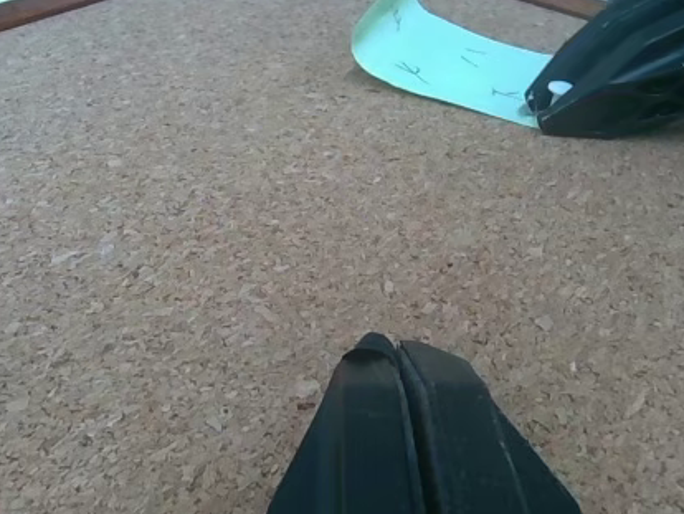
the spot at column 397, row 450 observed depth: 69mm.
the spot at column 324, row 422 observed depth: 76mm.
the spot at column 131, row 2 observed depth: 247mm.
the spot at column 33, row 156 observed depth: 164mm.
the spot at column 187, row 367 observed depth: 114mm.
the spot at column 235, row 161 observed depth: 165mm.
